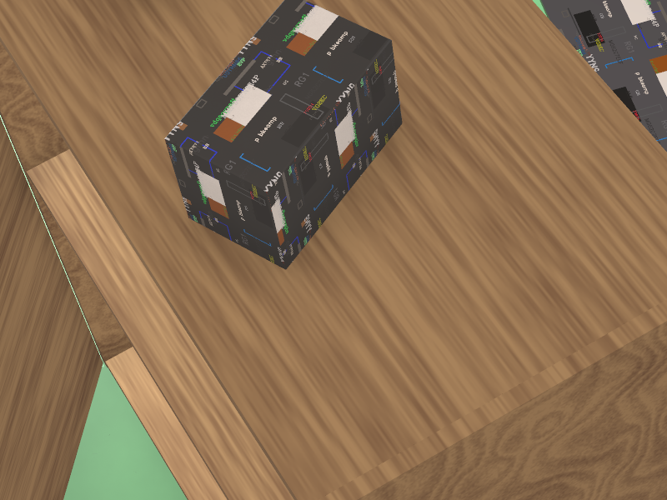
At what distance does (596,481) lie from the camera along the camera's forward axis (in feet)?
3.613

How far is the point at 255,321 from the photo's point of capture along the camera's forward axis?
1.021 metres

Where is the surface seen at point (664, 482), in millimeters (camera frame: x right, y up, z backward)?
(201, -142, -1159)

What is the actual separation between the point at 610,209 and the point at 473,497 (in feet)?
0.568

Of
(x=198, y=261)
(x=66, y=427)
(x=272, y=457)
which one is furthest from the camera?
(x=66, y=427)

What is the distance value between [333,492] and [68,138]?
0.920 ft

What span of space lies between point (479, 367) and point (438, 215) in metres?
0.099

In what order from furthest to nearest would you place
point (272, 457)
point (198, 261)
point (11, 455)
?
point (11, 455) > point (198, 261) > point (272, 457)

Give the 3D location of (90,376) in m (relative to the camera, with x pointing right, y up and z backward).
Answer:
(-0.215, -0.112, -1.685)

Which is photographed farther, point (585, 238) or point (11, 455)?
point (11, 455)

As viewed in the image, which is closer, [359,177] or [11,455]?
[359,177]

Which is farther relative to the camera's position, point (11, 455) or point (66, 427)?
point (66, 427)

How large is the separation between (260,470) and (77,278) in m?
0.362

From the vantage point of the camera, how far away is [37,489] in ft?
5.177

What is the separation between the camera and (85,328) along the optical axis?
1.658m

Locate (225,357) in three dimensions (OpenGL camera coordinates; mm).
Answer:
(-57, -57, -1011)

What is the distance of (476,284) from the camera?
3.342 ft

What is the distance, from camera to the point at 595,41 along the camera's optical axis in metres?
3.011

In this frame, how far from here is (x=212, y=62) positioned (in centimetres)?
112.2

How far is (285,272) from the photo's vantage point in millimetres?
1036

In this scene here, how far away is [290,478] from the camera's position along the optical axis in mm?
967

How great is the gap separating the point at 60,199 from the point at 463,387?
1.798 ft

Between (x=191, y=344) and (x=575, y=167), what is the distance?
15.95 inches
